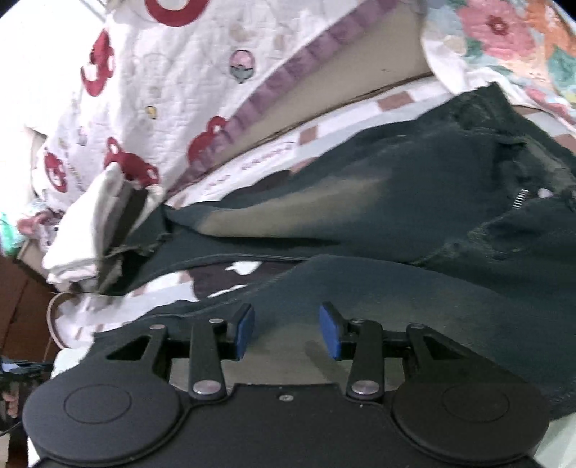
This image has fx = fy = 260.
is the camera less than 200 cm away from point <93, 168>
yep
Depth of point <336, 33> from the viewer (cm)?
39.2
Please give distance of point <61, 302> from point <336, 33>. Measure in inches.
48.2
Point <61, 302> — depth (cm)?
77.5
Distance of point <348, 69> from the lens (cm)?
46.7
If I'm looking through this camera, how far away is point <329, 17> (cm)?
36.9
